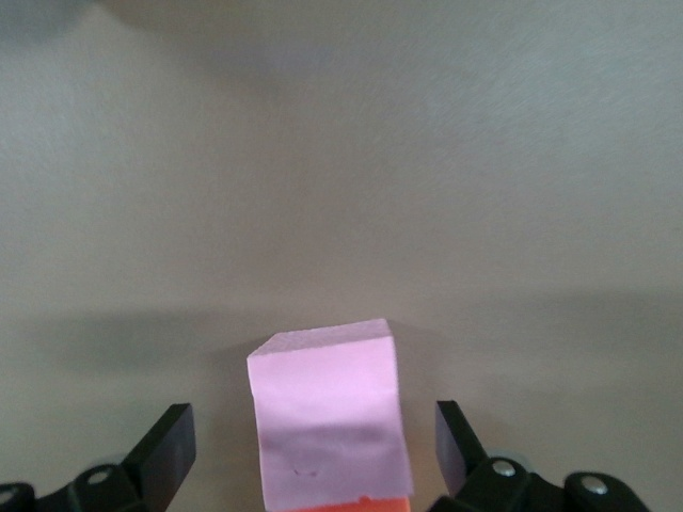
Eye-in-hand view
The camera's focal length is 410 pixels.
lens-to-point <392, 422> distance ... 16.6 cm
lens-to-point <250, 332> distance ... 22.6 cm
point <316, 347> range from camera ... 16.7 cm
line length point <218, 416> to point <177, 352> ... 4.3 cm
point <177, 352> depth ... 23.0 cm
